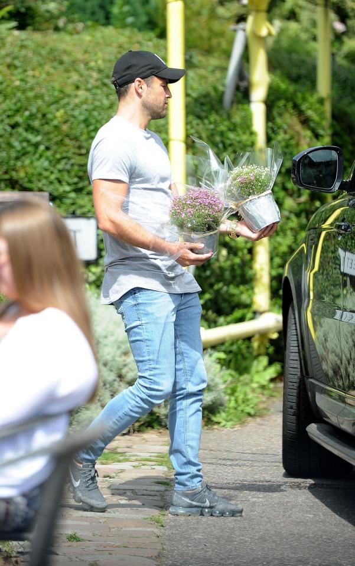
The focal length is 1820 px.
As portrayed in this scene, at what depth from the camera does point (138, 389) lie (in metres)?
8.02

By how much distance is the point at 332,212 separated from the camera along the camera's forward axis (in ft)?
28.9

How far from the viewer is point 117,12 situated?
26.6m

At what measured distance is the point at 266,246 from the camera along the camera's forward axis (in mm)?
15477

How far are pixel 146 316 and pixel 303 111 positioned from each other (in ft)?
30.2

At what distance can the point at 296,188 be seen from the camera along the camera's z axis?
1641cm

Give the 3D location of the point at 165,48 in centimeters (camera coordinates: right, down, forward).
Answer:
(-13, -245, 1898)

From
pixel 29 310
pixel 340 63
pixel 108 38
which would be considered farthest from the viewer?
pixel 340 63

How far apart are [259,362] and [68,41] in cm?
414

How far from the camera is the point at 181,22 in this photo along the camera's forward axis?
43.4 feet

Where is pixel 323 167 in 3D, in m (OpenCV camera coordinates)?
(0.69, -0.55, 8.62)

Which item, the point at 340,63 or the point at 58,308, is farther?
the point at 340,63

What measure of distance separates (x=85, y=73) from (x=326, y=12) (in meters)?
3.81

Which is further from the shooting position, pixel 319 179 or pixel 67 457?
pixel 319 179

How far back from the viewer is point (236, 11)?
28.8 metres

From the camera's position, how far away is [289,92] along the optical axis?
17047 mm

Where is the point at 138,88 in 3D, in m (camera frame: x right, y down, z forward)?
(-0.17, -0.87, 8.09)

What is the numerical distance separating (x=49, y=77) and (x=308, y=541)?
8334 mm

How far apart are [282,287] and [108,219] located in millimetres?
2844

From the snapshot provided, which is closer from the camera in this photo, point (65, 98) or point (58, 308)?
point (58, 308)

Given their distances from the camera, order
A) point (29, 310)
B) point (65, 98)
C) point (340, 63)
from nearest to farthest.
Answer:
point (29, 310), point (65, 98), point (340, 63)

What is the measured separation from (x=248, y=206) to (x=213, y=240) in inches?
14.8

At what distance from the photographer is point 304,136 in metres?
16.7
